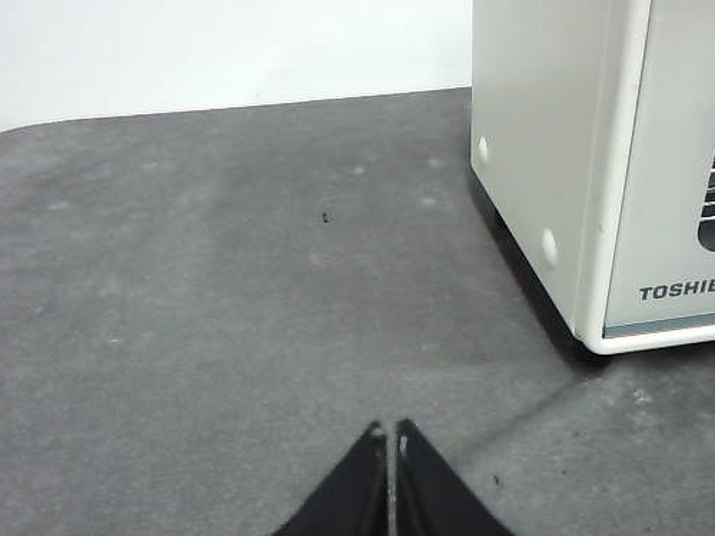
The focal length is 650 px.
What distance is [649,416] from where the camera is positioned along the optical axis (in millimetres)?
274

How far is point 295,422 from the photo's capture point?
0.291 m

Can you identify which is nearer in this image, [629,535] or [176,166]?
[629,535]

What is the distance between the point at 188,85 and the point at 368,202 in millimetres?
307

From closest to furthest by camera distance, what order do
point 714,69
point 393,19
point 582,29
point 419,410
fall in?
point 714,69 < point 582,29 < point 419,410 < point 393,19

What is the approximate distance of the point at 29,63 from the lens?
66.7 centimetres

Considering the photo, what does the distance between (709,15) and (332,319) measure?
0.742ft

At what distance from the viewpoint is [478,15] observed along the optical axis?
37.7 cm

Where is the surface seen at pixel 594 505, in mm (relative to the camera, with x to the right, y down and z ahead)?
(89, 90, 239)

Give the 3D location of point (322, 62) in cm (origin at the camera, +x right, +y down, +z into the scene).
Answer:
(-3.6, -21.2, 68.0)

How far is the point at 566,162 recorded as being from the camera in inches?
10.34

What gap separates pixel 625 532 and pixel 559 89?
0.563ft

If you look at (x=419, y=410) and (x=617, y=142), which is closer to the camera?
(x=617, y=142)

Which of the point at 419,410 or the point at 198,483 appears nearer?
the point at 198,483

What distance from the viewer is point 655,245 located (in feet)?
0.811

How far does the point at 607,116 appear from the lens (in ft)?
0.731

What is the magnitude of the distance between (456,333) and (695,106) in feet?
0.527

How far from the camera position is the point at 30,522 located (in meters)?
0.257

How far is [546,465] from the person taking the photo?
0.256 metres

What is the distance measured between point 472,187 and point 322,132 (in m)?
0.189

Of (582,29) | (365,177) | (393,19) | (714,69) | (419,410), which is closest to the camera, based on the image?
(714,69)

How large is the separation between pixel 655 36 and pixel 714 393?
6.46 inches

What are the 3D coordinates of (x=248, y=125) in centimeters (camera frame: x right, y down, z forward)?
(-10.7, -14.0, 64.9)
